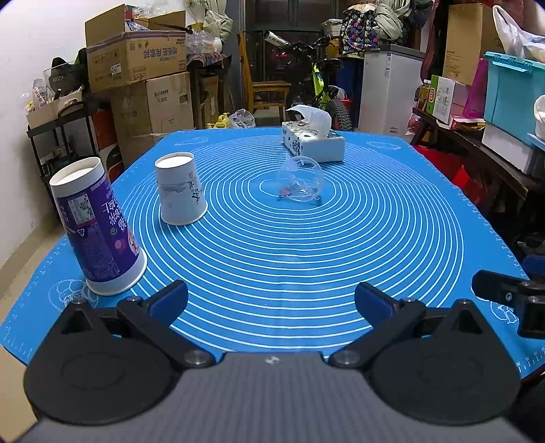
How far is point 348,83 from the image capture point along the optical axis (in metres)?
2.049

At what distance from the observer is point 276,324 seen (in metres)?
0.200

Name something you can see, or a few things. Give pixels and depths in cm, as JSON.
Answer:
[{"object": "blue mat", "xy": [375, 239], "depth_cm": 29.1}]

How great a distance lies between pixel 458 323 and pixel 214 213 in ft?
1.006

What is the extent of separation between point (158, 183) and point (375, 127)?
168.7 centimetres

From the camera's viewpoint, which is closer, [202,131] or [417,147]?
[202,131]

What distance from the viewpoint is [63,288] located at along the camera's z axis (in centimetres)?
21.2

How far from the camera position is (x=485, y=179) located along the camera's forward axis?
0.725m

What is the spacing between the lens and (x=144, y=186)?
40.5cm

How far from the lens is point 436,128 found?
111.5 cm

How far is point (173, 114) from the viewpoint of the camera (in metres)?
1.112

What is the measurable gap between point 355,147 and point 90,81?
1118 mm

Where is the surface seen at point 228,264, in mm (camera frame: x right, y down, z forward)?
(-47, 44, 259)

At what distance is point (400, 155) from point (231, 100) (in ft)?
6.161

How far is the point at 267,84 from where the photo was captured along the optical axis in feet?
6.576

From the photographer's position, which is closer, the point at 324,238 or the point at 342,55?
the point at 324,238

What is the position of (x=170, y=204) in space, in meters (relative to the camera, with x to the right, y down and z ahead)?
(-0.128, -0.022, 0.300)

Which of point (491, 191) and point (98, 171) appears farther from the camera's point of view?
point (491, 191)
